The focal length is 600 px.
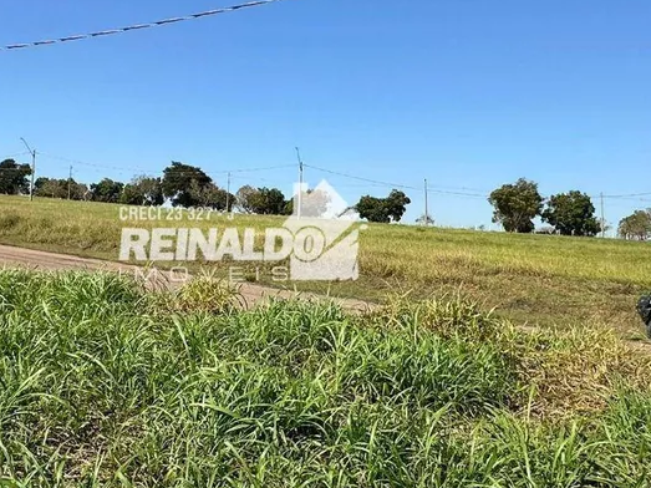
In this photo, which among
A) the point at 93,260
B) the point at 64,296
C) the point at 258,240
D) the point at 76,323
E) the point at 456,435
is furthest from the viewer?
the point at 258,240

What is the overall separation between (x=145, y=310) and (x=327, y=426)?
307 centimetres

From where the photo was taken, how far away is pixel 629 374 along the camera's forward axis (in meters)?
5.76

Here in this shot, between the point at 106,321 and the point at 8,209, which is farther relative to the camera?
the point at 8,209

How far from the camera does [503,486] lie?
353 cm

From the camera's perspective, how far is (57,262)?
15.7 m

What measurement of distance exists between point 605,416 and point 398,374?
1.38 metres

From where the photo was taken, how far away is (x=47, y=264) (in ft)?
47.9

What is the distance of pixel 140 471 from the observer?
3.15 metres

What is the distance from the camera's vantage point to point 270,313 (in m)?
6.10

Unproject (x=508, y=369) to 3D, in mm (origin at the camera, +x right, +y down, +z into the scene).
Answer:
(1544, 1088, 5831)

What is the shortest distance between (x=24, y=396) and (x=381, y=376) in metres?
2.62

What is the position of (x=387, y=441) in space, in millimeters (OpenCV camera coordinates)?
(321, 1139, 3722)

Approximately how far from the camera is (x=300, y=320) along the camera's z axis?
594cm

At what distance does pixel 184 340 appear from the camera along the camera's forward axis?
4.99 metres

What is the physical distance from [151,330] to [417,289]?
36.9 ft

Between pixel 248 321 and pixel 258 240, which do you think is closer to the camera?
pixel 248 321

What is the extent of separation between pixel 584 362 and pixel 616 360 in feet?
1.02

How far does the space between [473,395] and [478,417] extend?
0.34m

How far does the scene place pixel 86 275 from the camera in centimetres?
709

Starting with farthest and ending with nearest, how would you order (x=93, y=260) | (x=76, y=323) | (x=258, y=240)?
(x=258, y=240)
(x=93, y=260)
(x=76, y=323)

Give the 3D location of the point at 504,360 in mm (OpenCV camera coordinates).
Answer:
(1560, 1044, 6003)

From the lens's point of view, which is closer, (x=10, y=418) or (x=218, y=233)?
(x=10, y=418)
